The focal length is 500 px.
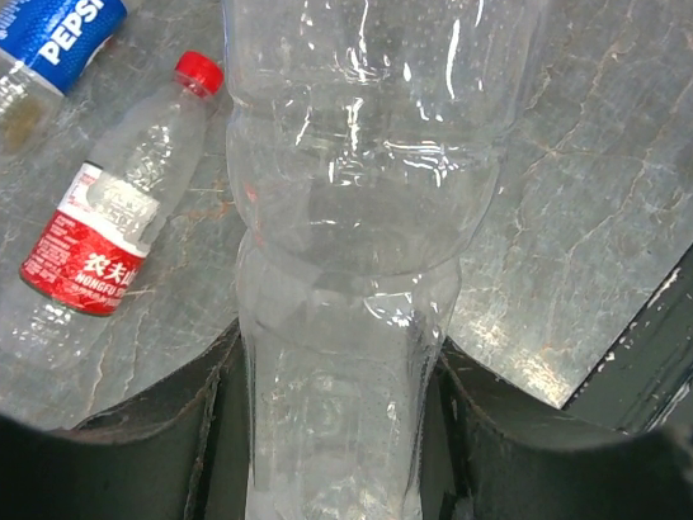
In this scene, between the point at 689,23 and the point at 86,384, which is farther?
the point at 689,23

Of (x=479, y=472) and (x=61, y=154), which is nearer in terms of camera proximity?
(x=479, y=472)

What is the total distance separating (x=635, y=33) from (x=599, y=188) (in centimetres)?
14.1

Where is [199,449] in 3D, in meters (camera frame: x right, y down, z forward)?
(-0.022, 0.029, 0.075)

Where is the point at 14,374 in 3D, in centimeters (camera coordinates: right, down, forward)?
(-23.6, 8.2, 34.8)

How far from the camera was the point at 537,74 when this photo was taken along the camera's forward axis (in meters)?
0.41

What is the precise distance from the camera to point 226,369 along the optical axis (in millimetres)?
101

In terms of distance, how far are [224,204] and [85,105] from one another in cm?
12.8

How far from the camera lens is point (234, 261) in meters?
0.37

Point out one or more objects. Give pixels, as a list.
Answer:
- unlabelled clear bottle (362,209)

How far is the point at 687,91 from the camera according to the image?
42.0 centimetres

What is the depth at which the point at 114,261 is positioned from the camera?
0.31 m

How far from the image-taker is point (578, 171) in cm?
40.4

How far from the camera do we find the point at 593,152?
0.41 meters

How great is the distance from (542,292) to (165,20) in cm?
36.2

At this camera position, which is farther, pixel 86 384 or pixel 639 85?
pixel 639 85

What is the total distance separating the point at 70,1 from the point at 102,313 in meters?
0.20

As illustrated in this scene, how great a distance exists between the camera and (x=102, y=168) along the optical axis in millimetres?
307
